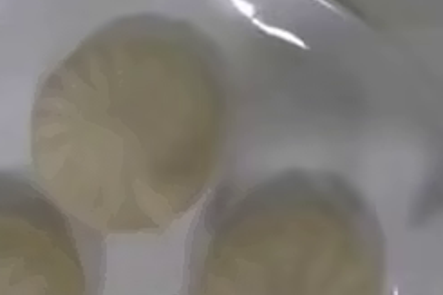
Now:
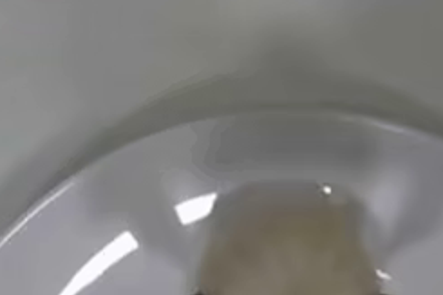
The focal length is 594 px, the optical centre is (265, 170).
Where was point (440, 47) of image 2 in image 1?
out of view
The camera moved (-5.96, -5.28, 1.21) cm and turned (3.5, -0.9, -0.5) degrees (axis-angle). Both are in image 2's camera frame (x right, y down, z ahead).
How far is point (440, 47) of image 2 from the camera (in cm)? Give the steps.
Match in image 1: out of view, so can't triangulate
Depth ≈ 26.6 cm
